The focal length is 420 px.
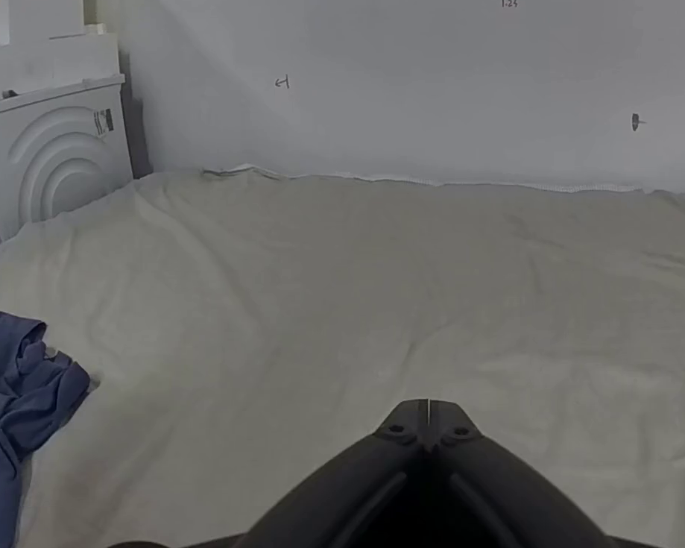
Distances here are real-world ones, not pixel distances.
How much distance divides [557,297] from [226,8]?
3.970 ft

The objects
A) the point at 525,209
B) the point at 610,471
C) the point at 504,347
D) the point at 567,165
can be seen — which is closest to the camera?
the point at 610,471

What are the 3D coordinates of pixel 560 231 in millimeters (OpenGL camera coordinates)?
(374, 68, -658)

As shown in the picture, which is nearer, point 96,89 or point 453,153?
point 453,153

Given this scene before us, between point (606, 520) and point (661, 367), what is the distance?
7.82 inches

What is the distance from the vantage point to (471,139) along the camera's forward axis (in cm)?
100.7

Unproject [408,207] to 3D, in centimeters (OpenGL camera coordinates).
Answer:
(13.1, 13.4, -83.9)

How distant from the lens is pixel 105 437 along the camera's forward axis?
1.217 feet

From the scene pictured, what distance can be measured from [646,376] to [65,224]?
1.132 metres

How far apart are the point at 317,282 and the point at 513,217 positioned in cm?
39.8

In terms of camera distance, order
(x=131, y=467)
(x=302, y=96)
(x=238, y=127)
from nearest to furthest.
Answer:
(x=131, y=467) → (x=302, y=96) → (x=238, y=127)

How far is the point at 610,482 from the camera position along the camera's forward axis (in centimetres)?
26.5

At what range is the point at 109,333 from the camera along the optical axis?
1.709 feet

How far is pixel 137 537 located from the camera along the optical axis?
0.278 meters

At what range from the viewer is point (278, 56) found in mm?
1107

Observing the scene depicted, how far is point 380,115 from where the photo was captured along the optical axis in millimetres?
1073

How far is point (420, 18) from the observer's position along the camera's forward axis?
91.5cm

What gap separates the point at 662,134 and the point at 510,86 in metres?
0.417

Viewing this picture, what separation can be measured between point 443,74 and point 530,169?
1.092ft

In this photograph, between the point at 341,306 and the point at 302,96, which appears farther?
the point at 302,96

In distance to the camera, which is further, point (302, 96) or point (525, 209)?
point (302, 96)

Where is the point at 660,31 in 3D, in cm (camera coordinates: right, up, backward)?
(74.0, 57.2, -68.8)

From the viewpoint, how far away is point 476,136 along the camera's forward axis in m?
0.998
